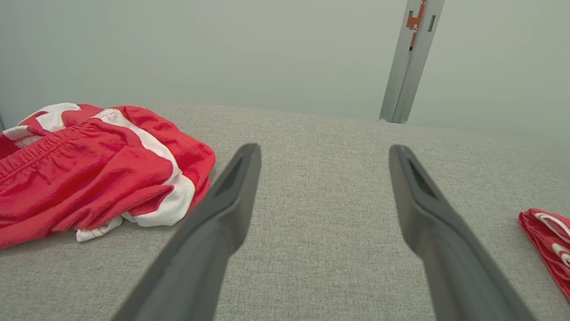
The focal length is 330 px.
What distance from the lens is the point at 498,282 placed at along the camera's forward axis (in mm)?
59

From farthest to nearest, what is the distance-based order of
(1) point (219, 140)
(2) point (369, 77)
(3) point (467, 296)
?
(2) point (369, 77)
(1) point (219, 140)
(3) point (467, 296)

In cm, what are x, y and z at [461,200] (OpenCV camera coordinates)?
(18.0, 4.1, 31.9)

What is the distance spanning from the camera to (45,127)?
13.15 inches

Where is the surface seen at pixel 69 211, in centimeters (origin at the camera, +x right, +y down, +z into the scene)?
(-15.9, 3.7, 25.3)

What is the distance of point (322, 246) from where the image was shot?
0.26 meters

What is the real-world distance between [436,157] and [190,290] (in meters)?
0.38

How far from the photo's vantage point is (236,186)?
88mm

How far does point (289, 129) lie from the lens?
1.383 feet

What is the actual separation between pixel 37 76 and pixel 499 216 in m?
0.97

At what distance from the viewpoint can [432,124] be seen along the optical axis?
792 millimetres

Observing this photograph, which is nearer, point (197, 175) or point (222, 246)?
point (222, 246)

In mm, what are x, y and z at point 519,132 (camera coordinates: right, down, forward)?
(612, -71, 788)

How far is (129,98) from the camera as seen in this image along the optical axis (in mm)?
795

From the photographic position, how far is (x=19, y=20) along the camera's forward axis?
724 millimetres

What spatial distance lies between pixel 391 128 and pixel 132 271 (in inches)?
14.26

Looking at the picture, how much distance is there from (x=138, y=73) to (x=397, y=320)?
2.495 feet

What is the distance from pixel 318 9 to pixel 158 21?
1.139 ft

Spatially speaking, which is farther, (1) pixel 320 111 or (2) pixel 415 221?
(1) pixel 320 111

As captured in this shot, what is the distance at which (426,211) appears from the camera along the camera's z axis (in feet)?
0.25

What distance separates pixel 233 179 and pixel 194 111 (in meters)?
0.39

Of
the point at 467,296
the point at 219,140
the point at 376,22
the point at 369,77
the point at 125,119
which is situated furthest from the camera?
the point at 369,77

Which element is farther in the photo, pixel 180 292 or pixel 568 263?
pixel 568 263
